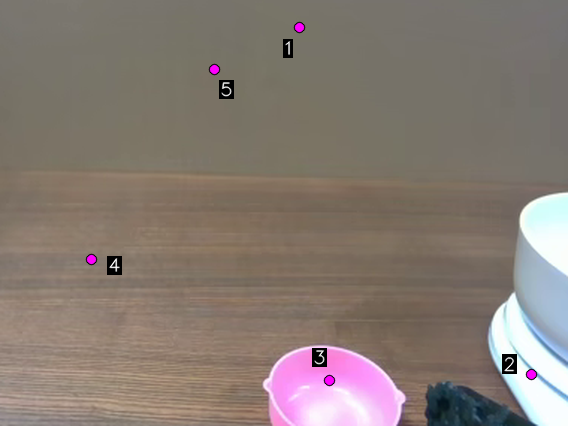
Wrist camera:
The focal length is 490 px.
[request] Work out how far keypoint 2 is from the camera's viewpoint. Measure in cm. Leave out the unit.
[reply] 31.9
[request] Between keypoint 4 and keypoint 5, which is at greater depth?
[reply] keypoint 5
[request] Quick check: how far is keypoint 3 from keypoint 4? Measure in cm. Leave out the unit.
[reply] 24.1
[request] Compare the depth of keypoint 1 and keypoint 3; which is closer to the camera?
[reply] keypoint 3
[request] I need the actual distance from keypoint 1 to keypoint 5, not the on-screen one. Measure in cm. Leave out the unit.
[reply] 10.4
